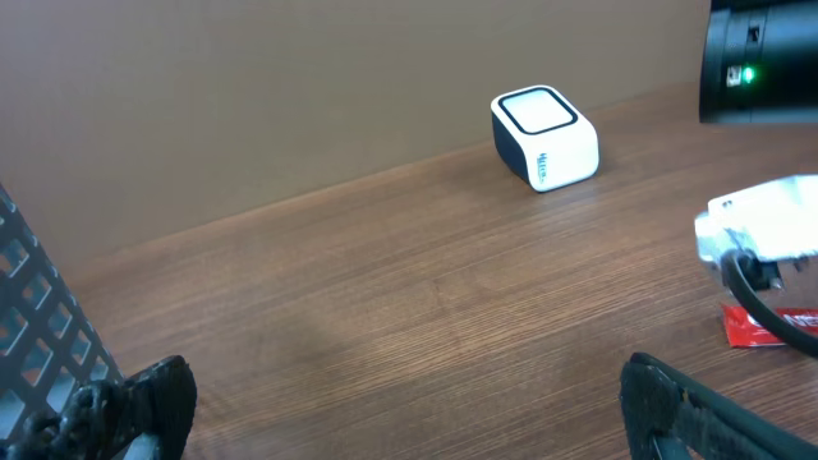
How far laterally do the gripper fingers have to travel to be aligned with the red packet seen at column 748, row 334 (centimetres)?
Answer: Should be 22.3 cm right.
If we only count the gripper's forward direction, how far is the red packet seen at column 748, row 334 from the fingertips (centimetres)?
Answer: 14.3 cm along the approach axis.
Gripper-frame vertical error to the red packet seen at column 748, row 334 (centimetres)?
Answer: It's 10.8 cm down.
